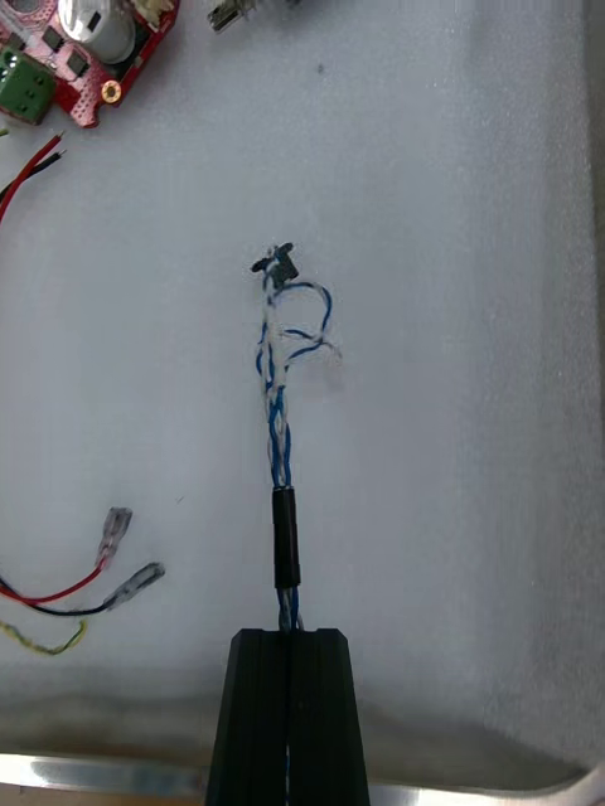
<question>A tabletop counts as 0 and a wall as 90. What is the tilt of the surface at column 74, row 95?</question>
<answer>~9°</answer>
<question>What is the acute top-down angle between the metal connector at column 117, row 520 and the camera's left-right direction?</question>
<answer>~65°</answer>
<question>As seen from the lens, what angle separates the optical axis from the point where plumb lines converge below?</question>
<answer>~7°</answer>
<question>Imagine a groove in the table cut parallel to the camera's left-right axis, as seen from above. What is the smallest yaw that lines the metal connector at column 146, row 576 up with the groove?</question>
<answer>~37°</answer>
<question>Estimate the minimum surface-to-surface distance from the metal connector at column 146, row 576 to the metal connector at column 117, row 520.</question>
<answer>~0.8 centimeters</answer>
